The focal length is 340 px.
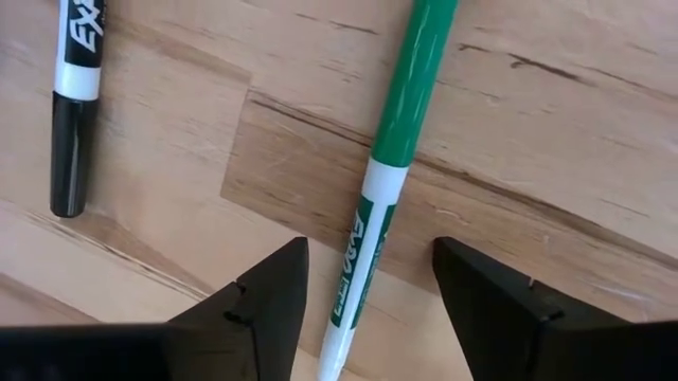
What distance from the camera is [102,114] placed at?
102mm

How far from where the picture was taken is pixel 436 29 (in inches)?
3.08

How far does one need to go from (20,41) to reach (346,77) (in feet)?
0.311

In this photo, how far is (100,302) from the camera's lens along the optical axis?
0.122 meters

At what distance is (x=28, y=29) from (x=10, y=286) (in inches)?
3.60

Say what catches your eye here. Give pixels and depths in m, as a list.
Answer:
- black marker [73,101]: 0.096 m
- green marker [400,126]: 0.085 m

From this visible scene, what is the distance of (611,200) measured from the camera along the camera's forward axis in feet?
0.292

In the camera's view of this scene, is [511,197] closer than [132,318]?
Yes

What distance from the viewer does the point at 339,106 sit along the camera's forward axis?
93 mm

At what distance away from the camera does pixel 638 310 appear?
9.7 centimetres

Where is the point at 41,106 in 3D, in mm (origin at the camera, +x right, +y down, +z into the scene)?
(-92, -26, 103)

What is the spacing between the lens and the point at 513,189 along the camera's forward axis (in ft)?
0.302

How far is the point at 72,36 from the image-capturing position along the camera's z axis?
90mm

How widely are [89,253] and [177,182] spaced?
4.5 centimetres

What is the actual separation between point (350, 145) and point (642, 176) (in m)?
0.075

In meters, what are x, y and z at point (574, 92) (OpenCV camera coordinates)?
(0.056, -0.024, 0.083)

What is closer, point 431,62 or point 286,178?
point 431,62

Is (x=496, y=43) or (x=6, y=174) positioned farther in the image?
(x=6, y=174)
